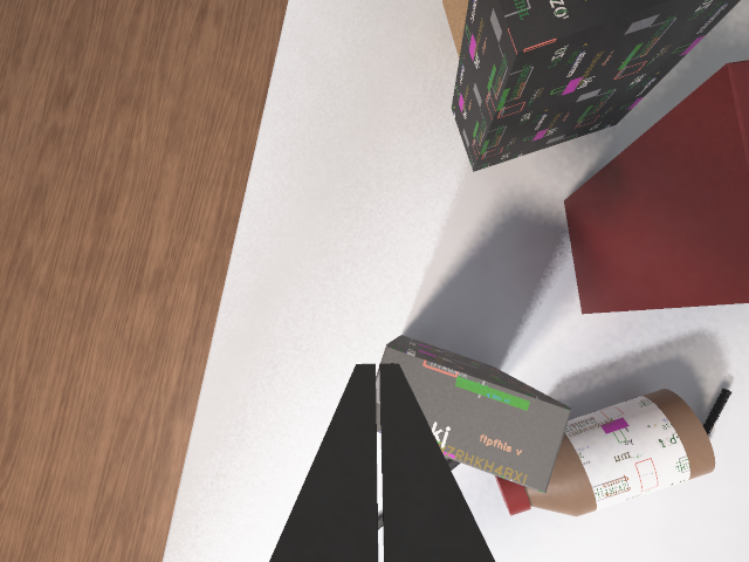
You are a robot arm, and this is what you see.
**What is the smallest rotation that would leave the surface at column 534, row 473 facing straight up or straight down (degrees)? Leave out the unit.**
0

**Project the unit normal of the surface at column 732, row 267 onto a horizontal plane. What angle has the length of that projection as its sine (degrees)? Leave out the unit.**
90

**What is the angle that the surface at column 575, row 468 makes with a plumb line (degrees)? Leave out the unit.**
73

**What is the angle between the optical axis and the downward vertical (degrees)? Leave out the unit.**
7

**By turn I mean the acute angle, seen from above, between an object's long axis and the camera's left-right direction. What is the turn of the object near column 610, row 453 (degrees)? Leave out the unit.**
20

